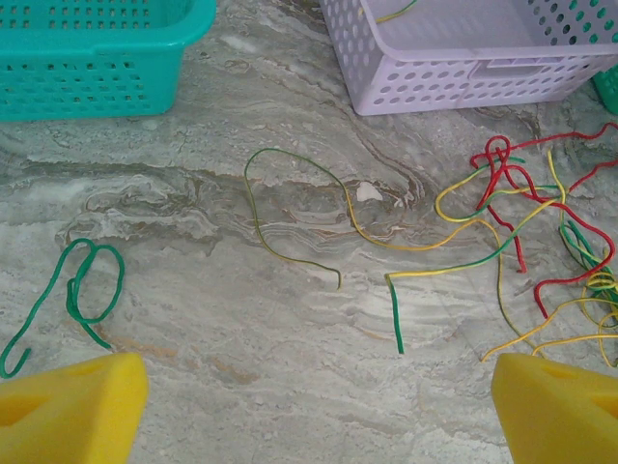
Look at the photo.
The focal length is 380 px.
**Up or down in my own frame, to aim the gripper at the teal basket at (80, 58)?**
up

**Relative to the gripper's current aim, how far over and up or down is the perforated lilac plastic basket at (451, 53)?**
9 centimeters to the right and 7 centimeters up

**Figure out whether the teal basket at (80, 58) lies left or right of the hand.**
left

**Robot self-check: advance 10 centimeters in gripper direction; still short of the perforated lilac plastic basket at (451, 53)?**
yes

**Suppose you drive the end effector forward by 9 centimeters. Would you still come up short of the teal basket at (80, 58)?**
yes

